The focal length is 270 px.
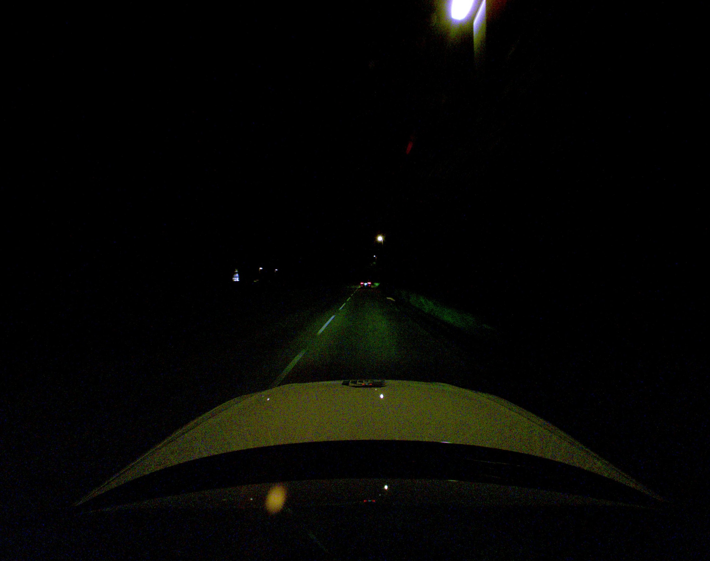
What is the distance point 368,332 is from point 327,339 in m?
1.35

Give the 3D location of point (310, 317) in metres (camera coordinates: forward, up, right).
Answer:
(11.37, -1.63, -2.10)

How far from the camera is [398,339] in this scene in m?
6.80

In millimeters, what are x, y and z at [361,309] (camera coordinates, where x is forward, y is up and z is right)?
(14054, -1595, 88)

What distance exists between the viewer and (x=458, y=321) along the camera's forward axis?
7134 mm

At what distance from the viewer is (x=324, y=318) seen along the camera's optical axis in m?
10.9

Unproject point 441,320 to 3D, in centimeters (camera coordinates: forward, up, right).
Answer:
(865, -132, 264)

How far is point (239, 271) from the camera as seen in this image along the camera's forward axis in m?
14.1

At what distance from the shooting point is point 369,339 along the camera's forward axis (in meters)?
6.97

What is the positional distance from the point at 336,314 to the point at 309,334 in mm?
4541

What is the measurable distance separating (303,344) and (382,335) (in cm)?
219

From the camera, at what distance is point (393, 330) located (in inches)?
316

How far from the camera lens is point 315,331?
814cm

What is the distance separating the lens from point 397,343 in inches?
252

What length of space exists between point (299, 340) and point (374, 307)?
8.10 meters

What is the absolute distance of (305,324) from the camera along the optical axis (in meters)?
9.49
